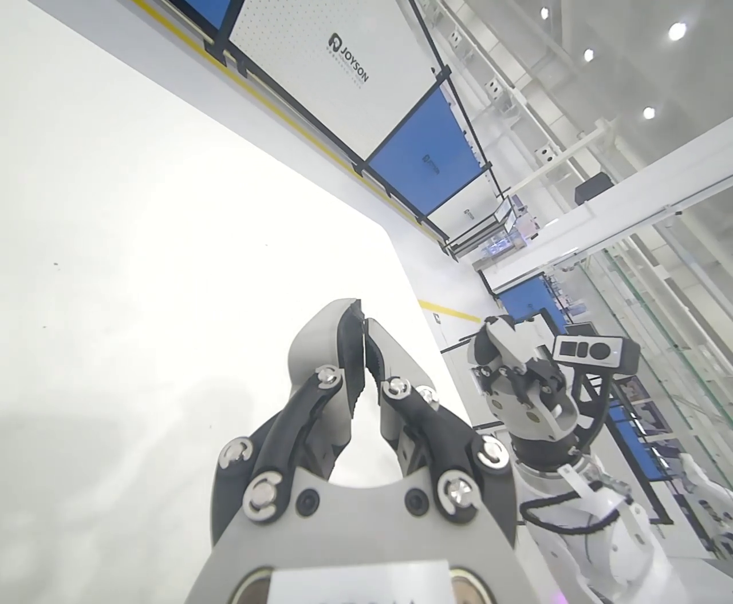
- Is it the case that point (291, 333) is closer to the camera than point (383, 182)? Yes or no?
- Yes
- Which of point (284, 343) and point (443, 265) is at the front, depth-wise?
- Looks like point (284, 343).
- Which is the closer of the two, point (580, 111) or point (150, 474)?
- Point (150, 474) is nearer.
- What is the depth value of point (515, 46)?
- Looks like 12.9 ft.
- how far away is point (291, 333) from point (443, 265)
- roughly 10.1 ft
